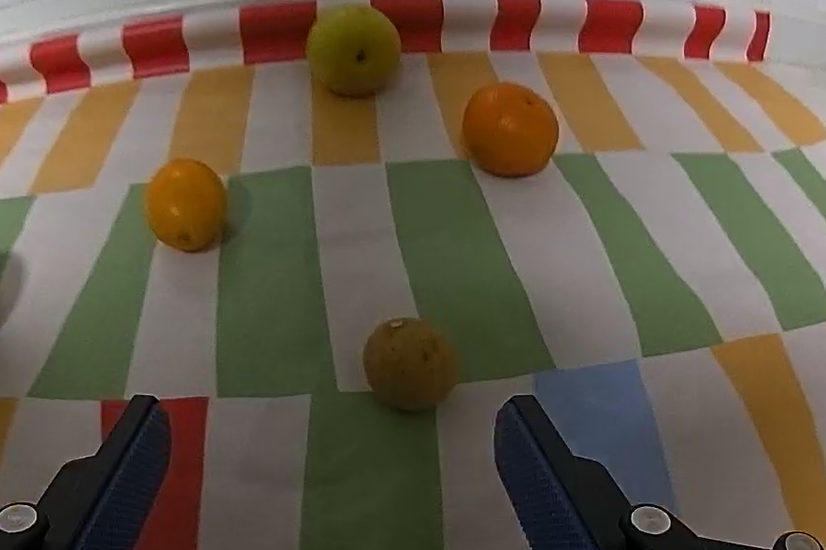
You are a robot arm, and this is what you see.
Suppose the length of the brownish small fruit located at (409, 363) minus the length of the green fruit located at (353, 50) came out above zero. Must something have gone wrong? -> Yes
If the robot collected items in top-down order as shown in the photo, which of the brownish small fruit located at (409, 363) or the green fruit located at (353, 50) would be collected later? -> The brownish small fruit
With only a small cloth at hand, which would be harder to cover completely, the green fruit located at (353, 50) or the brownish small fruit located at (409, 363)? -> The green fruit
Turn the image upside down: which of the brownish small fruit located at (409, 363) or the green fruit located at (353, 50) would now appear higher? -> The brownish small fruit
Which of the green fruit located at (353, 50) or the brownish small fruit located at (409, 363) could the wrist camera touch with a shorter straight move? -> The brownish small fruit
